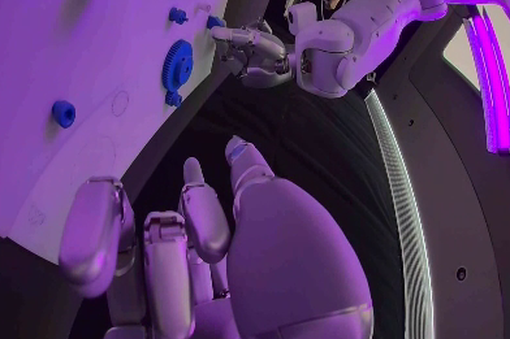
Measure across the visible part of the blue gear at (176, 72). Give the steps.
True span ≈ 7.6 cm
Edge pixels: (169, 104), (183, 41)
Span in the image = √((183 - 169)² + (104 - 41)²) = 65 px
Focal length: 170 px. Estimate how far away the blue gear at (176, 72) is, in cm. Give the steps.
Distance from the camera = focal length · true span / span in the image = 170 · 7.6 / 65 = 19.9 cm
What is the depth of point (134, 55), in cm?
12.7
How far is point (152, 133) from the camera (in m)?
0.243
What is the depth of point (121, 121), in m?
0.160
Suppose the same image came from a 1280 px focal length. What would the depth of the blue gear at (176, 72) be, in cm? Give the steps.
Distance from the camera = focal length · true span / span in the image = 1280 · 7.6 / 65 = 149.7 cm
